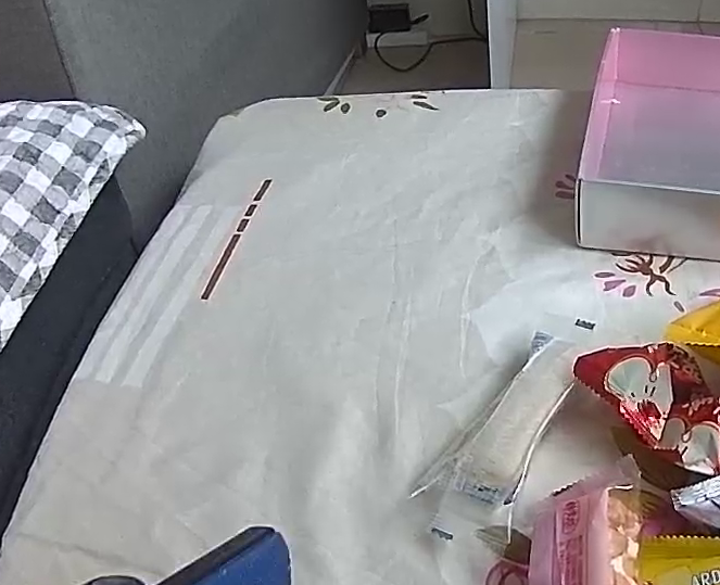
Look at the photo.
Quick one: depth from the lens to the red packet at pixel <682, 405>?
318 mm
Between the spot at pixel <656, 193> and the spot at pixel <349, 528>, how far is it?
225 mm
